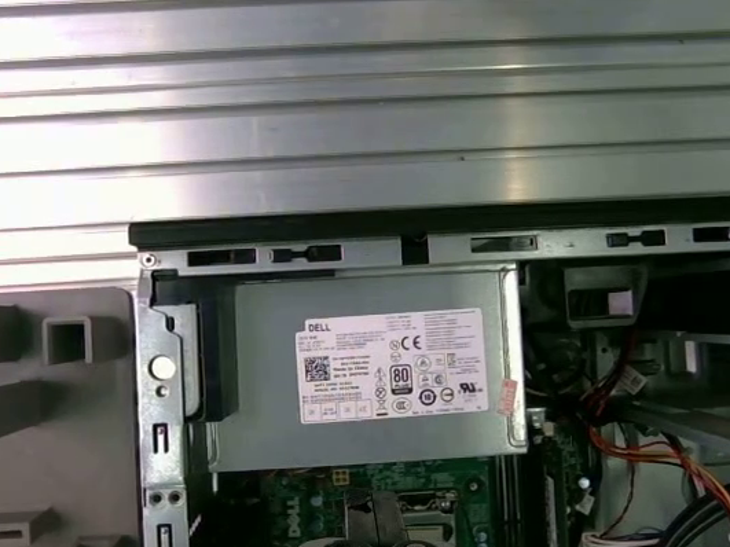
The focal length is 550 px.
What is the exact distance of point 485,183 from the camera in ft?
1.30

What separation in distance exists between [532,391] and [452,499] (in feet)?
0.29

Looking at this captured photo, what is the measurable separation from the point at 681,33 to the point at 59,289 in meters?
0.48

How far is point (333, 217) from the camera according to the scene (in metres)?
0.22

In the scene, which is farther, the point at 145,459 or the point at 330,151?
the point at 330,151

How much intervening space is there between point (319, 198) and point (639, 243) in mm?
220

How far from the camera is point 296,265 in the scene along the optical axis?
213 millimetres

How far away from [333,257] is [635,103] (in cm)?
30.8

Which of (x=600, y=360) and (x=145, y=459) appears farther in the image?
(x=600, y=360)

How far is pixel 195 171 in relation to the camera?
382mm

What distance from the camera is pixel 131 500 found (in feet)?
1.17

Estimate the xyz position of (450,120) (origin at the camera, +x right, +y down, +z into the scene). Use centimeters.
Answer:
(6.1, -11.0, 39.8)

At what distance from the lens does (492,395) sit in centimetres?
22.4

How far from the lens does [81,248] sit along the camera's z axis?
1.220ft

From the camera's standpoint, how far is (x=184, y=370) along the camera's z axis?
0.668 ft

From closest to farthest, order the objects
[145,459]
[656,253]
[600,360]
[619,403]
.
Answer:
[145,459]
[656,253]
[619,403]
[600,360]

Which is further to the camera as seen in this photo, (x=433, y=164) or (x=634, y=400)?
(x=433, y=164)

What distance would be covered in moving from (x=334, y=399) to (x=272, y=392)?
2.5cm

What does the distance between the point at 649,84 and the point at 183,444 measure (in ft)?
1.32

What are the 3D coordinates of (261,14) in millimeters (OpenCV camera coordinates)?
(-74, -186, 394)

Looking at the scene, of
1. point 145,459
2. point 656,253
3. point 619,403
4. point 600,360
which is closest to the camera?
point 145,459

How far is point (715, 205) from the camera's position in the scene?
22.7 cm

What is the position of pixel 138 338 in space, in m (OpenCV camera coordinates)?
(-0.087, 0.025, 0.202)
